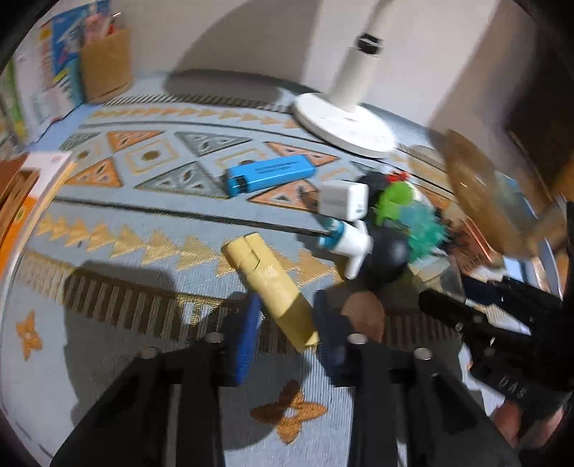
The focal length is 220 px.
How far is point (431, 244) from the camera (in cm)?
16.3
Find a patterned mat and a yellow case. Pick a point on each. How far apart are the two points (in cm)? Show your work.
Patterned mat: pixel (151, 216), depth ~ 14.2 cm
Yellow case: pixel (273, 284), depth ~ 12.6 cm
Offset across the image ~ 10.2 cm
Depth offset = 14.2 - 12.6 = 1.6 cm
Total distance = sqrt(offset across the image**2 + depth offset**2) = sqrt(10.2**2 + 1.6**2) = 10.3 cm
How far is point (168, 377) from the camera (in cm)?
6.0
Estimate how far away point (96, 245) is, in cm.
11.7
